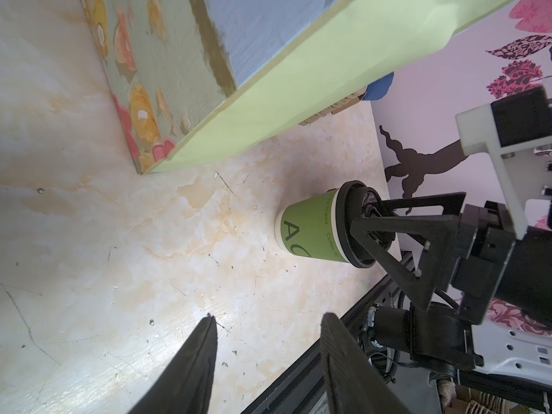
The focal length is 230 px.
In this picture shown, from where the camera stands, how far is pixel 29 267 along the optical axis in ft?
0.49

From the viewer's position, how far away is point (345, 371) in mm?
72

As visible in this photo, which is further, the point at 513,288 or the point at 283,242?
the point at 283,242

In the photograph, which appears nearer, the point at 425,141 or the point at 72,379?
the point at 72,379

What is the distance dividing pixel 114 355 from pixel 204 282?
0.281 feet

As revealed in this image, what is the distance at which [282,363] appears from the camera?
0.29 m

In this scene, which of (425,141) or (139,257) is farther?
(425,141)

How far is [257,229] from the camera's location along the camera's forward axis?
0.29 m

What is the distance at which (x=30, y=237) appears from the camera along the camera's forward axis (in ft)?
0.49

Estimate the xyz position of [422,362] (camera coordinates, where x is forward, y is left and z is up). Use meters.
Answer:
(0.359, -0.214, -0.213)

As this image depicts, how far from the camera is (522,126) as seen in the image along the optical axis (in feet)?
0.52

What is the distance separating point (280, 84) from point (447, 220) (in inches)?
5.58

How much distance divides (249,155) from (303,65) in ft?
0.70

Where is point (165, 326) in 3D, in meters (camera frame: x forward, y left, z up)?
(0.204, 0.098, -0.098)

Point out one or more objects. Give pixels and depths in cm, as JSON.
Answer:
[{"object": "round black plastic lid", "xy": [351, 235], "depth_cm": 23.2}]

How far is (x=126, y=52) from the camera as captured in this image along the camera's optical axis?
153mm

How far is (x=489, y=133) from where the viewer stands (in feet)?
0.55

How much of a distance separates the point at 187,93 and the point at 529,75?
0.71m
